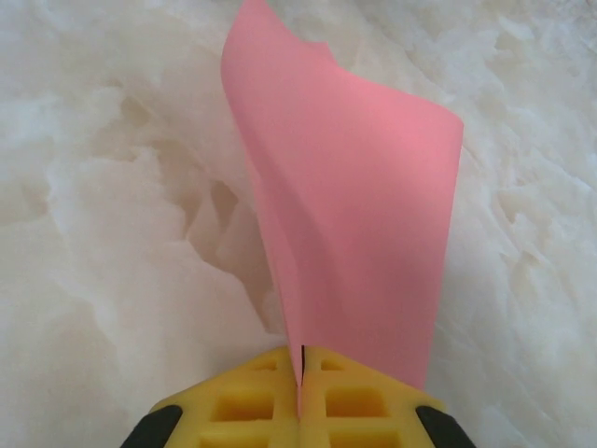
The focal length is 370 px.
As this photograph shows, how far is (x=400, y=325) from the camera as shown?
114 mm

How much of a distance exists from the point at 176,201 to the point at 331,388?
0.213ft

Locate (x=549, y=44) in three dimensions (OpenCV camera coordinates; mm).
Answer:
(147, -108, 212)

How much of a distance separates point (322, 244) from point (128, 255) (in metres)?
0.055

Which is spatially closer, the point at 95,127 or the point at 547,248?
the point at 95,127

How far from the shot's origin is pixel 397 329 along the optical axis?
113mm

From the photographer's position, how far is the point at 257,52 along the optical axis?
0.431ft

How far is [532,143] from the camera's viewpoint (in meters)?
0.173

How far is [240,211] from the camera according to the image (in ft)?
0.357

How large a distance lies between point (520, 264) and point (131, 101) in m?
0.150

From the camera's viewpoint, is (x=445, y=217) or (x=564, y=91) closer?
(x=445, y=217)

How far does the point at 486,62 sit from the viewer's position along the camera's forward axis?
18.3 centimetres

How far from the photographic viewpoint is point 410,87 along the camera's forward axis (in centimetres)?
15.6

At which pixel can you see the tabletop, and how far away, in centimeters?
[93,187], 9.7 centimeters

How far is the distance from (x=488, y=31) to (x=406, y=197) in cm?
12.9

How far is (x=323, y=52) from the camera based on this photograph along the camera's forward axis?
0.469 ft

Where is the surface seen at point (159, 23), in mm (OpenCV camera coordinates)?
(-47, -69, 122)

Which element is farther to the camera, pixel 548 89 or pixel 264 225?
pixel 548 89
